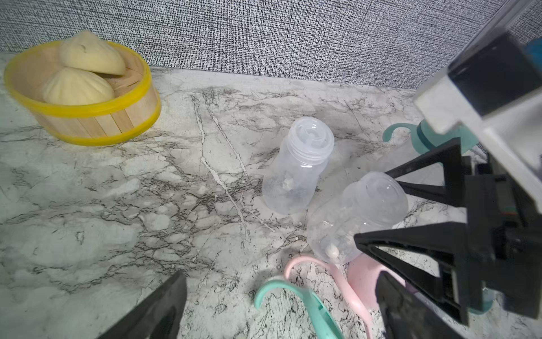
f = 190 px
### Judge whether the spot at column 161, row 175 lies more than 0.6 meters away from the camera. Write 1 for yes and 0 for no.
0

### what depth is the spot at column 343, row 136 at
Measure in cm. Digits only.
41.2

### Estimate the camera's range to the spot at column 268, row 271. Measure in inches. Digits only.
9.7

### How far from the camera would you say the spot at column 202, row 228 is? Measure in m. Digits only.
0.251

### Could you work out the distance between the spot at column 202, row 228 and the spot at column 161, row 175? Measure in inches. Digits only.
3.8

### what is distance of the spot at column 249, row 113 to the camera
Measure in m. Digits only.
0.376

